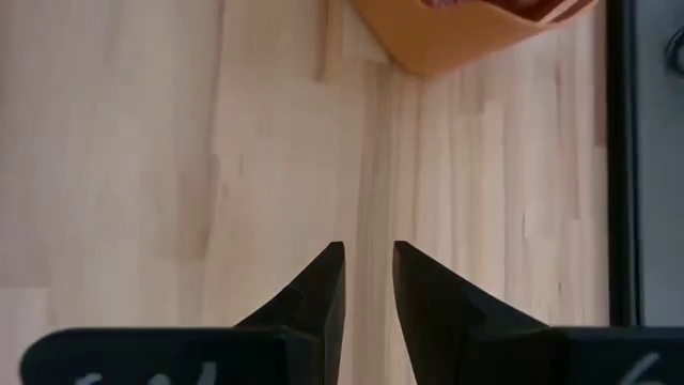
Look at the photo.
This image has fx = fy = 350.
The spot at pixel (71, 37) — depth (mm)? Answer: About 223 mm from the camera.
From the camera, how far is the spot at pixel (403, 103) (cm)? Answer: Estimated at 29.1 cm.
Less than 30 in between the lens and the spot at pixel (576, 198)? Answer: yes
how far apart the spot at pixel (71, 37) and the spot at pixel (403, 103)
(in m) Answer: Best guess: 0.240 m.
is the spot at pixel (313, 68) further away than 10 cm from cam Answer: yes
